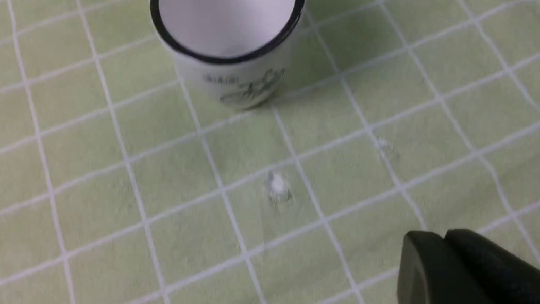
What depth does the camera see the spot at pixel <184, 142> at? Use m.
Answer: 0.285
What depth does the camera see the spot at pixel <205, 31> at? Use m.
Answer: 0.264
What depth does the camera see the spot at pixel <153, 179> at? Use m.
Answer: 0.277
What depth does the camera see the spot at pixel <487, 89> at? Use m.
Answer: 0.290
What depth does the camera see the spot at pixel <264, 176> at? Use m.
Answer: 0.275
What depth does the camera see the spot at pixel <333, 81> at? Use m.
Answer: 0.296
